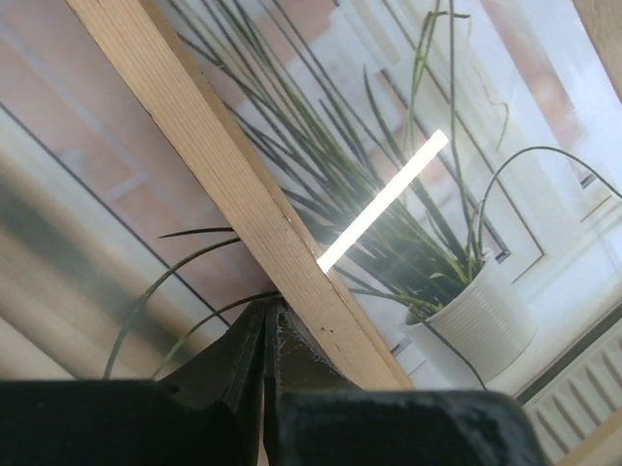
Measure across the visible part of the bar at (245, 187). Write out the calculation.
Actual size ~ 2.0 cm
Edge pixels: (218, 208), (268, 171)
Size in pixels = sqrt((268 - 218)**2 + (208 - 171)**2) = 62 px
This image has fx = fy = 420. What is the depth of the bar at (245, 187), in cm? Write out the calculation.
Distance from the camera = focal length * actual size / size in pixels = 420 * 2.0 / 62 = 13.5 cm
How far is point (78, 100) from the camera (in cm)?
12.4
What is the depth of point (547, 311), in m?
0.179
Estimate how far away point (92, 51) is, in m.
0.122
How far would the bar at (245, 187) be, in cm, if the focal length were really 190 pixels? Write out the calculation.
Distance from the camera = focal length * actual size / size in pixels = 190 * 2.0 / 62 = 6.1 cm
